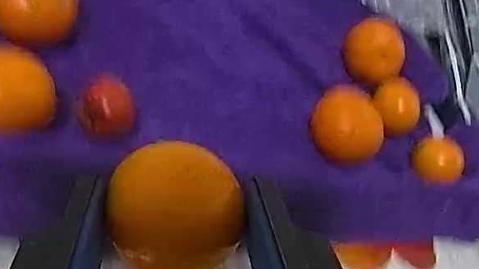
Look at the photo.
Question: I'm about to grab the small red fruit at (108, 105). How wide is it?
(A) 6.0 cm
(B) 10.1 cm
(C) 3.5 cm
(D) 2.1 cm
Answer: (D) 2.1 cm

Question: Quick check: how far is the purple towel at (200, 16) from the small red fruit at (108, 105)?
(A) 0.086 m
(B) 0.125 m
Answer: (B) 0.125 m

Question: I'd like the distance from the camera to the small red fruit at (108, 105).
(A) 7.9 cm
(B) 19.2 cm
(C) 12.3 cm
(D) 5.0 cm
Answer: (B) 19.2 cm

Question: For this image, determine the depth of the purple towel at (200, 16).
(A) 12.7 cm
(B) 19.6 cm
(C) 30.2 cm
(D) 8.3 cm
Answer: (C) 30.2 cm

